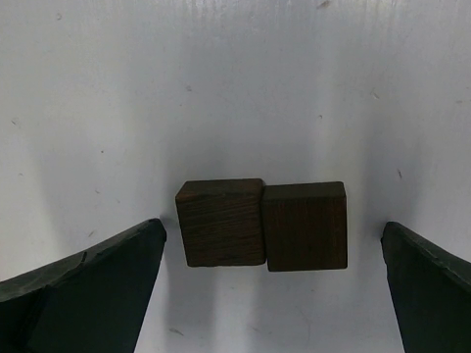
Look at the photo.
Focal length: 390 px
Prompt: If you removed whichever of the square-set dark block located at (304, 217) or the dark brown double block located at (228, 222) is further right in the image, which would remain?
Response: the dark brown double block

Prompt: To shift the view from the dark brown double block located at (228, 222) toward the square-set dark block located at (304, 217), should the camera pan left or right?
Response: right

